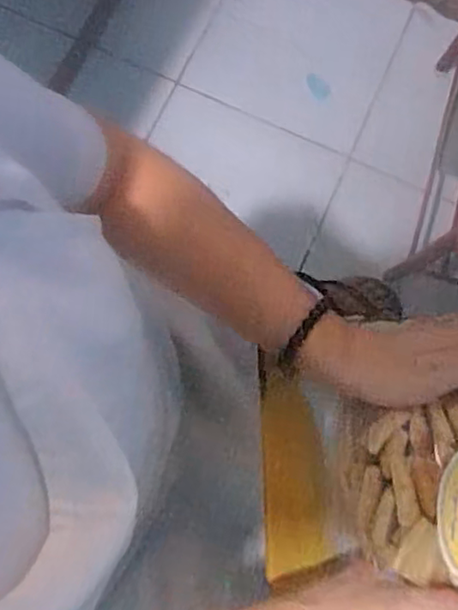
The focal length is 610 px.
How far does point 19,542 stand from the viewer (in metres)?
0.278

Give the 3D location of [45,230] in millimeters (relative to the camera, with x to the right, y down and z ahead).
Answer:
(-87, -37, 290)

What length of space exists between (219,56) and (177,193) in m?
0.969

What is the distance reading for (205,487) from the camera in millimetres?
615

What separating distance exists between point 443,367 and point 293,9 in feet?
3.709

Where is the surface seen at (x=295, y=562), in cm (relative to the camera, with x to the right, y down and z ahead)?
(4.7, 17.0, 46.2)

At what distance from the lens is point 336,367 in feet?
1.309

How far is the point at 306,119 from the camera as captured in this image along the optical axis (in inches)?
49.39

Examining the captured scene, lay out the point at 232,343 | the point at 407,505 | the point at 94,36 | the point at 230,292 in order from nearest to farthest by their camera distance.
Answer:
1. the point at 407,505
2. the point at 230,292
3. the point at 232,343
4. the point at 94,36

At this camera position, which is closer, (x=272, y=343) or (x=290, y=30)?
(x=272, y=343)

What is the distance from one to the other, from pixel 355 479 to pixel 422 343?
0.093 metres

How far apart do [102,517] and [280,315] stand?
17.0 centimetres

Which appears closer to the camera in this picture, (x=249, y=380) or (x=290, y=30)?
(x=249, y=380)

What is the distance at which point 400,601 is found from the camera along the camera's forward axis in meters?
0.370

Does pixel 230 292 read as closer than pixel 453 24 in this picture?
Yes

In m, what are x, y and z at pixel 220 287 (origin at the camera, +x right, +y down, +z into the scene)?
(-0.005, -0.015, 0.408)

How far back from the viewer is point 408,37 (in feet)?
4.209

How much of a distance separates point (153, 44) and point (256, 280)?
1002 mm

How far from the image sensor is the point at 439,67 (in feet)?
4.182

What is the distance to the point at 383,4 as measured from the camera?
4.236ft

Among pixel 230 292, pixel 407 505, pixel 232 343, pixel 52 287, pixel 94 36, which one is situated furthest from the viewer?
pixel 94 36

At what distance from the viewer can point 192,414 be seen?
62.9 cm

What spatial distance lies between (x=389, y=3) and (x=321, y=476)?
122.7 centimetres
